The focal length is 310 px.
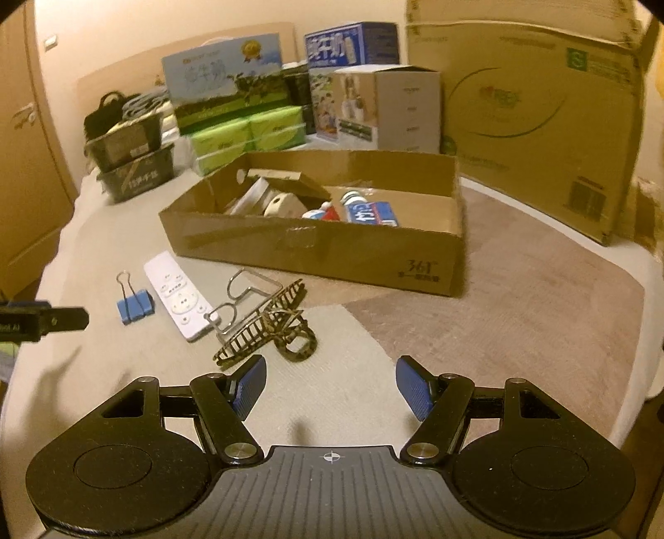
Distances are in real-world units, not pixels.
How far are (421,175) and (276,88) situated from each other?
0.458m

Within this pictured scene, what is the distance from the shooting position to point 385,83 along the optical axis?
1.212 ft

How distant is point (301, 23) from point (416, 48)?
1.570 meters

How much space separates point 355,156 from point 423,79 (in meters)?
0.175

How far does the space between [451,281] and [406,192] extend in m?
0.218

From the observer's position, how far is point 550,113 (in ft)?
0.928

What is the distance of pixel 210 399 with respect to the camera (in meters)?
0.078

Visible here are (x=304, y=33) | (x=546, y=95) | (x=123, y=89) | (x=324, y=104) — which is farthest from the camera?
(x=304, y=33)

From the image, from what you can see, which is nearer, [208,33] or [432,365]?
[432,365]

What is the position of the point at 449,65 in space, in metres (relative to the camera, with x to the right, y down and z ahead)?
(0.187, -0.353, 0.374)

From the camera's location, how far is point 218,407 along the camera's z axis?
74 mm

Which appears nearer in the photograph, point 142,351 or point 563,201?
point 142,351

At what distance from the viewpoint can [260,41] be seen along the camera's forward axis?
52.8cm

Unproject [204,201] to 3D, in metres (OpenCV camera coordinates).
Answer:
(-0.178, -0.120, 0.400)

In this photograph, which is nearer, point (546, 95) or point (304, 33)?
point (546, 95)

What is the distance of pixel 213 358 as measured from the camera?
0.242 m

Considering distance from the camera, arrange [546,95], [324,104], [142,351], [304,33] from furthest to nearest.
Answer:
[304,33], [324,104], [546,95], [142,351]

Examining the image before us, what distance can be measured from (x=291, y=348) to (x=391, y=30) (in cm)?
58.9

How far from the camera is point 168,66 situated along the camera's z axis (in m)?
0.463

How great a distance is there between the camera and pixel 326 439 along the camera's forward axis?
0.186 meters

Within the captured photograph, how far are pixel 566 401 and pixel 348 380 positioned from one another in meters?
0.171

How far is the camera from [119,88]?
1.094m

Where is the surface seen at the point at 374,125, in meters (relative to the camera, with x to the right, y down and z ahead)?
(0.063, -0.239, 0.413)
